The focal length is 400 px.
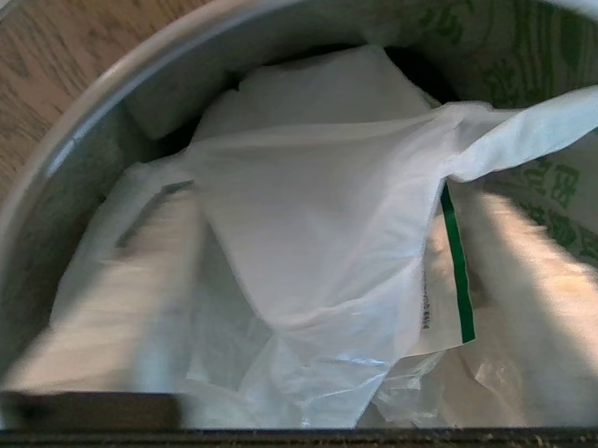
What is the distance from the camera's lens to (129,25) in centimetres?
34.1

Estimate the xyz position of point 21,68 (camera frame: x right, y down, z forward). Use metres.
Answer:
(-0.234, -0.131, 0.339)

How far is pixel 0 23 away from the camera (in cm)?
32.8

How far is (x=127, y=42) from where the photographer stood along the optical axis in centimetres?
34.4

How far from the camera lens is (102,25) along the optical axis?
338 mm

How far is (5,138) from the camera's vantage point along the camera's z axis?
0.352m

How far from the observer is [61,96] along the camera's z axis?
0.349 metres

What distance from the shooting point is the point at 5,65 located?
1.104ft

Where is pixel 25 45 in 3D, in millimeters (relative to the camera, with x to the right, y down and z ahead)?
(-228, -149, 334)

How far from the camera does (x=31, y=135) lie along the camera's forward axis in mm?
354
